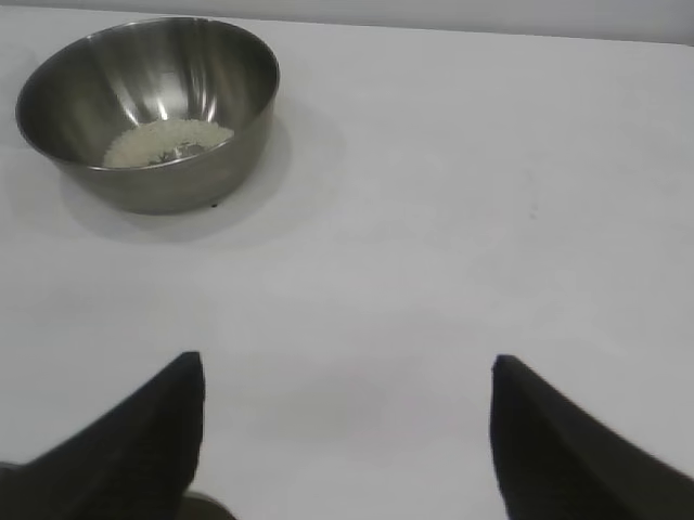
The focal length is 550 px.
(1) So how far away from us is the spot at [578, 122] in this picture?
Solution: 0.522 meters
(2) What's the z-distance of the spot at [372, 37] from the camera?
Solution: 0.626 meters
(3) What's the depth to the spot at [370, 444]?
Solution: 0.324 meters
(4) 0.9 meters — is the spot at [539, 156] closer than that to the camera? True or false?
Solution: true
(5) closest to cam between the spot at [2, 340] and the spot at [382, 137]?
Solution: the spot at [2, 340]
